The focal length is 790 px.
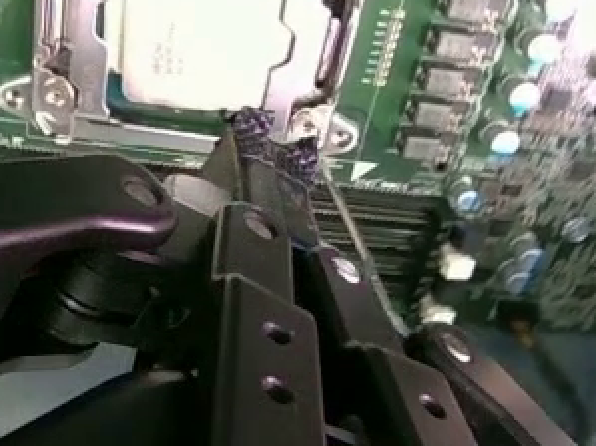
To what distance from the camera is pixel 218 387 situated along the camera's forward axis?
7.9cm

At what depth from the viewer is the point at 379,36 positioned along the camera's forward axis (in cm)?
21.7

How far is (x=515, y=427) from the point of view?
0.110 m

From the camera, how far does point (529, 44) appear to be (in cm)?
21.6

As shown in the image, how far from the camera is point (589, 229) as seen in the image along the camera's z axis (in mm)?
263

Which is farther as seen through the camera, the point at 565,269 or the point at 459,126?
the point at 565,269

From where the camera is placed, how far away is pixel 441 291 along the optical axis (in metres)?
0.249

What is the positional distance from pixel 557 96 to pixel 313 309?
14.6 centimetres

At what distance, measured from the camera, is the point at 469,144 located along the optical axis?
240 mm

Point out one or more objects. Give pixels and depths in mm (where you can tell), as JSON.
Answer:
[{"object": "cpu", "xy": [198, 18], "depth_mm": 199}, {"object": "thin wire lever", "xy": [359, 239]}, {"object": "cover", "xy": [333, 40], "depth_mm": 211}]

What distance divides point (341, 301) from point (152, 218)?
30mm

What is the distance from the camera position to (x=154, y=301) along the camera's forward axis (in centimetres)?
10.9

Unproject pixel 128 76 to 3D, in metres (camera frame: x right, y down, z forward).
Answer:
(-0.045, -0.039, 0.205)

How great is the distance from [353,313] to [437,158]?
13.5cm

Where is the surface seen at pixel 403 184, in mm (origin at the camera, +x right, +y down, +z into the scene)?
(31, -12, 245)

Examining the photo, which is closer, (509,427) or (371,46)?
(509,427)

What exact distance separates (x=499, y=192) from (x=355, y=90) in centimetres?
5.7

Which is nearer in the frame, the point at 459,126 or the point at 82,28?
the point at 82,28
